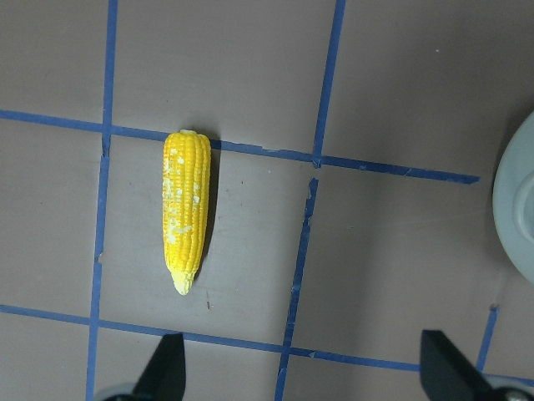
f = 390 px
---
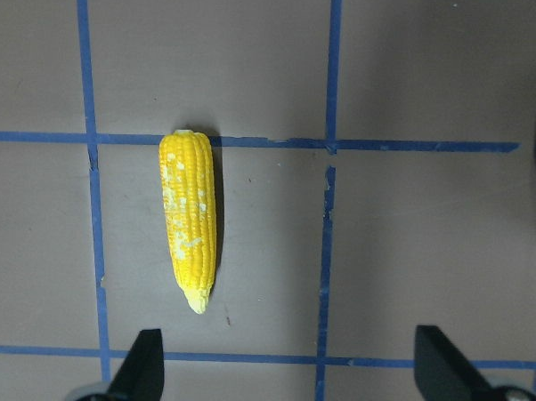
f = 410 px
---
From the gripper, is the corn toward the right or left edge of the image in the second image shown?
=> Left.
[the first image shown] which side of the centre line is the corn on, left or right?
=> Left.
